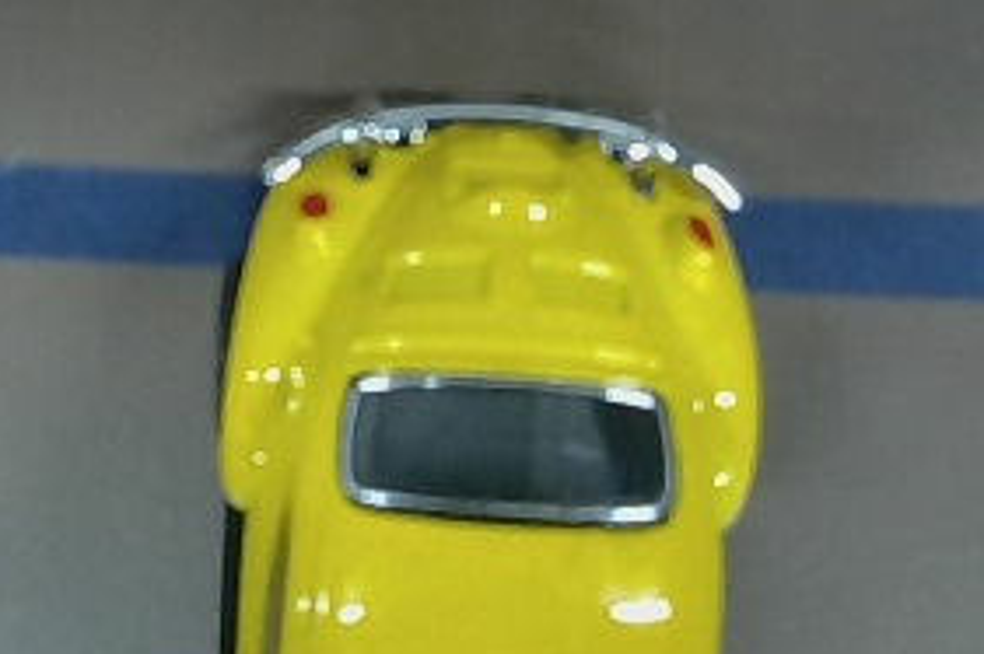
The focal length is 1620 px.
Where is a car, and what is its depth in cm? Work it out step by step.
Location: (495, 375)
Edges: (238, 567), (718, 570)
Apparent span = sqrt((718 - 238)^2 + (570 - 567)^2) = 480 px
Real span ≈ 4.0 cm
Distance = focal length * real span / apparent span = 1620 * 4.0 / 480 = 13.5 cm
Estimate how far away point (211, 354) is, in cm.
16.4
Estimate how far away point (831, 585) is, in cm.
17.4
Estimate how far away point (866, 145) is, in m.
0.153
